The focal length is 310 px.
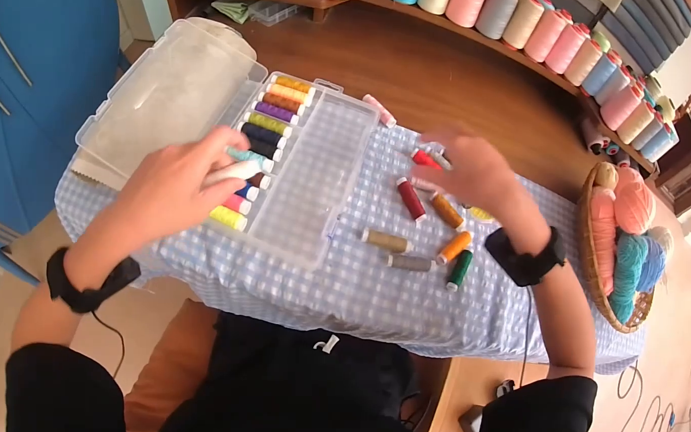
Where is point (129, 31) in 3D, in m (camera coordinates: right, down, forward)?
(-1.339, -1.178, 1.364)

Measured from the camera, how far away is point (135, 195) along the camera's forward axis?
7.52 inches

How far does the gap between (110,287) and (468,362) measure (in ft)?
2.008

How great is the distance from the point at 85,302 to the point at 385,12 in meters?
0.756

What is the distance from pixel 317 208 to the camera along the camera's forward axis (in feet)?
1.224

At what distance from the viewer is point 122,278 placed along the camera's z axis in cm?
23.1

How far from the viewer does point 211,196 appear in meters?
0.236

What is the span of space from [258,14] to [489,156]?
0.497 m

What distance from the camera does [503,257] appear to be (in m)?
0.308

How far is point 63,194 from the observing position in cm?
31.1

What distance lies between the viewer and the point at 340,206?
1.114 feet

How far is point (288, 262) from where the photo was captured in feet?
1.144

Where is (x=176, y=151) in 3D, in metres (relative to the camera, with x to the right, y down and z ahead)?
(-0.128, -0.049, 0.208)

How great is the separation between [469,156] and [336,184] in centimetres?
17.7

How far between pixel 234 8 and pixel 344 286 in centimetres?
53.3

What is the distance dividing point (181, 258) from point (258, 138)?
170 millimetres

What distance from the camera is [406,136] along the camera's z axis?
444 millimetres

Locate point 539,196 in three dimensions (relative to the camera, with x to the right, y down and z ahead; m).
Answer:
(0.340, -0.028, 0.463)
